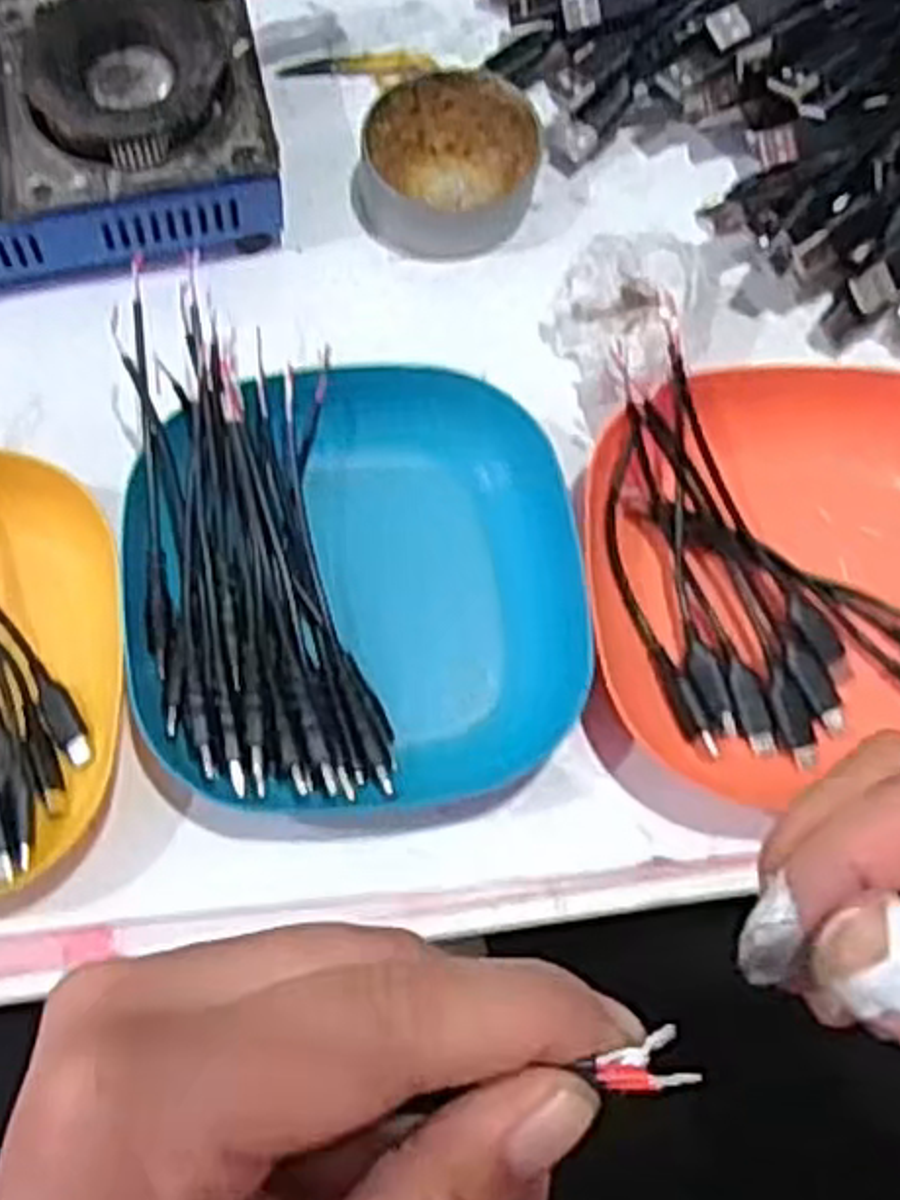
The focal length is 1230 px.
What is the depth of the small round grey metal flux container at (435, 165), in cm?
45.1
